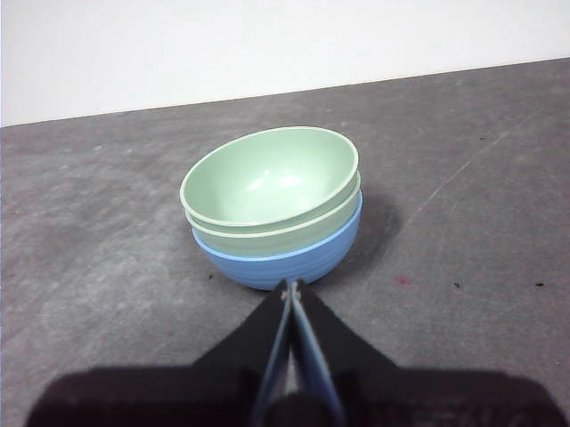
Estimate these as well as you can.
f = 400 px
<question>By what amount is pixel x=133, y=186 deeper than pixel x=174, y=329? A rough figure will do. Say it as you would aloud.</question>
<answer>two hundred twenty-seven millimetres</answer>
<question>By what amount is pixel x=65, y=197 deeper than pixel x=83, y=266? A rough figure will do. Say it as you would aloud.</question>
<answer>one hundred forty-four millimetres</answer>
<question>By what amount is pixel x=144, y=14 deeper than pixel x=403, y=338? A rough figure will do. Say it as you would aloud.</question>
<answer>four hundred sixty-nine millimetres</answer>
<question>Find the depth of pixel x=535, y=335. A rough figure will do. Say it as you would aloud.</question>
<answer>two hundred forty-five millimetres</answer>
<question>what's the real distance pixel x=144, y=14 to pixel x=133, y=186
A rough figure will do. Say it as you would aloud.</question>
<answer>three hundred eighty-five millimetres</answer>
<question>How far is pixel x=535, y=335 located from pixel x=65, y=197? A rough figure will do. Say it as you would aloud.</question>
<answer>five hundred forty-two millimetres</answer>
